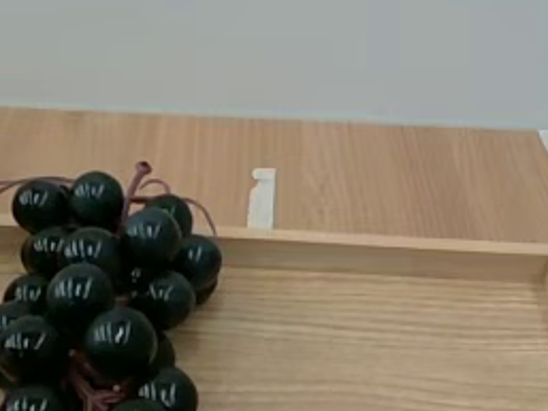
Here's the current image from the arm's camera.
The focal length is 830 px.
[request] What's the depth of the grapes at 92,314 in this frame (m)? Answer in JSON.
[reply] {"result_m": 0.249}
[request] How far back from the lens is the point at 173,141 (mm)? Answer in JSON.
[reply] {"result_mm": 461}
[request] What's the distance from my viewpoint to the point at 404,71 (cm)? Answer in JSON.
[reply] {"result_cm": 47.0}
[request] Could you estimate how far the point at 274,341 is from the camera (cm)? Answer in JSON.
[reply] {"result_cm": 31.2}
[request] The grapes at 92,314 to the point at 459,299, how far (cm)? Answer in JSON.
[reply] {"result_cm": 15.8}
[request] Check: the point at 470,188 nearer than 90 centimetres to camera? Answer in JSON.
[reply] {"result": true}
